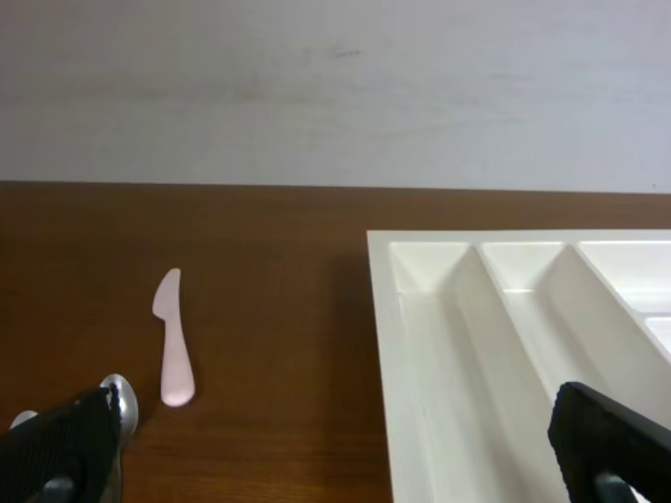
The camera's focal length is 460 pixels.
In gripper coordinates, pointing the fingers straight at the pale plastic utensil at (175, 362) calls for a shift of 11.5 centimeters to the left and 14.6 centimeters down.
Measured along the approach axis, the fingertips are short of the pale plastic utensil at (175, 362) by 18.8 centimeters.
